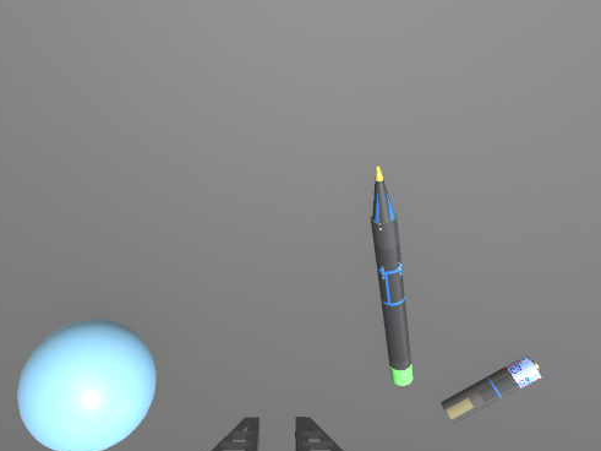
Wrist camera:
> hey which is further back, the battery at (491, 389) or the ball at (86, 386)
The battery.
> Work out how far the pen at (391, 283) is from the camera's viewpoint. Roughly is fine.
171 mm.
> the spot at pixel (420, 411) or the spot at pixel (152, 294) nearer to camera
The spot at pixel (152, 294).
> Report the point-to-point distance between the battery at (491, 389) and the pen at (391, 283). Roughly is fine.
80 mm.
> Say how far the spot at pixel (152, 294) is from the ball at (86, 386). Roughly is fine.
40 mm.
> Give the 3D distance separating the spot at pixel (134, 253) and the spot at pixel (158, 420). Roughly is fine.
83 mm.
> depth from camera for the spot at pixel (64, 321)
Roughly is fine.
166 mm.
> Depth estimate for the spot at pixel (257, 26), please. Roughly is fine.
133 mm.
